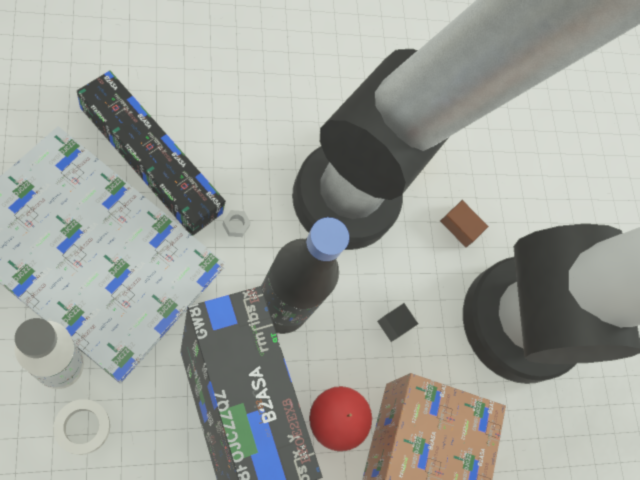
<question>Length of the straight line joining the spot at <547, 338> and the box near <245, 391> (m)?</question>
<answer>About 0.297 meters.</answer>
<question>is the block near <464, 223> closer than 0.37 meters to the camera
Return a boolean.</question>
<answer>False</answer>
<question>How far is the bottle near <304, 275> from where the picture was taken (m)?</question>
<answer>Depth: 0.587 meters.</answer>
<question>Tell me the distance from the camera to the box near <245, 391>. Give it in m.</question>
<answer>Somewhere near 0.518 meters.</answer>
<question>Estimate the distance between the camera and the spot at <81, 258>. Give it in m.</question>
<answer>It's 0.706 meters away.</answer>
